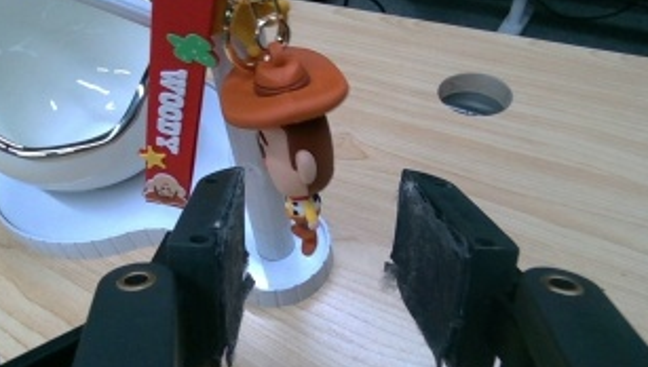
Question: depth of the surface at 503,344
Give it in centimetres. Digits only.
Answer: 7.7

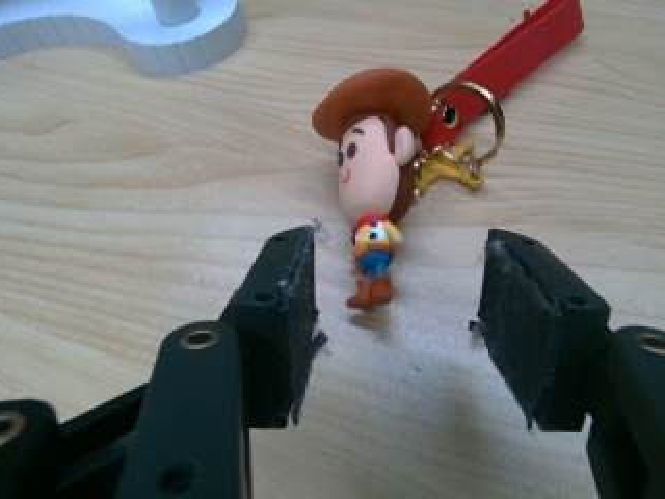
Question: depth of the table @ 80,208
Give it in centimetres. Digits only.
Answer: 17.2

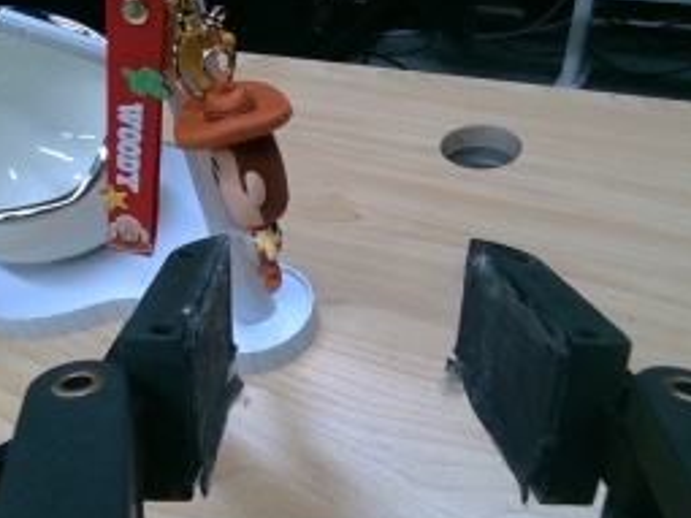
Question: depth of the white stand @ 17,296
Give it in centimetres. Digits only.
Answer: 30.0

